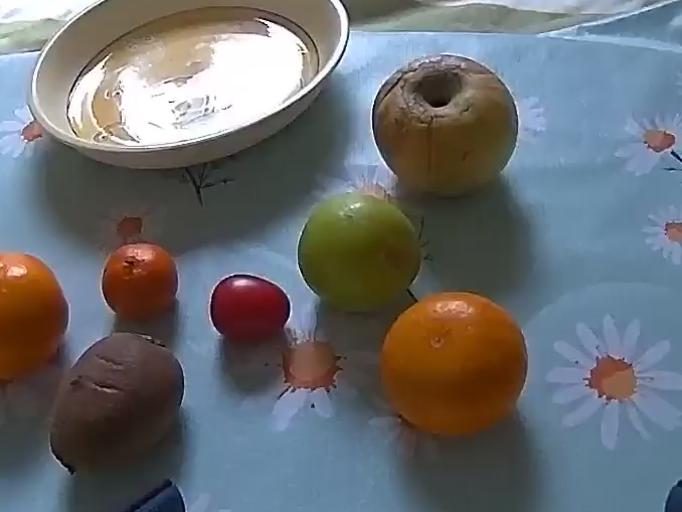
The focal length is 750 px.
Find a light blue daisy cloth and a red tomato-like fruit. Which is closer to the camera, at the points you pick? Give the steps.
Light blue daisy cloth: pixel (653, 236), depth ≈ 37.0 cm
Red tomato-like fruit: pixel (250, 310), depth ≈ 31.6 cm
Depths: 31.6 < 37.0
Answer: red tomato-like fruit
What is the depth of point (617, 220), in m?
0.38
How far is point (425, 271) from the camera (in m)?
0.35
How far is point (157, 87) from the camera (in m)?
0.43
